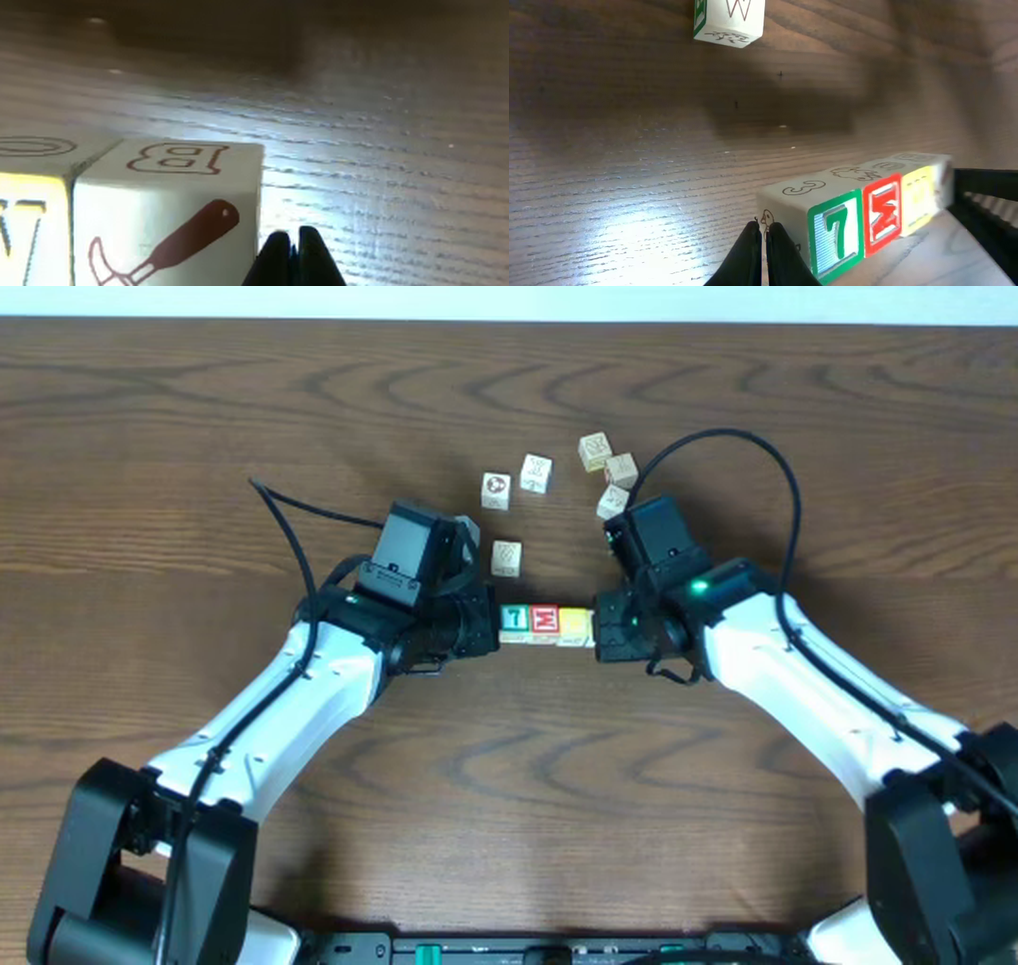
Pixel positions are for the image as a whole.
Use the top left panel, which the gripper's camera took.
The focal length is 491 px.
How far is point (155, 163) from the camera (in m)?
0.094
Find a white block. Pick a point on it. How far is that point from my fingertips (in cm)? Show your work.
Where the fingertips would meet: pixel (278, 271), depth ≈ 9.5 cm
White block: pixel (164, 252), depth ≈ 8.2 cm
Forward = object depth − fingertip depth = 8.2 − 9.5 = -1.3 cm
Right of the fingertips ≈ -1.9 cm
Down from the fingertips ≈ -0.8 cm
Distance = √(forward² + right² + down²) = √((-1.3)² + (-1.9)² + (-0.8)²) = 2.4 cm
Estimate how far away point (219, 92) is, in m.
0.153
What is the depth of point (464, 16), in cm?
13.8
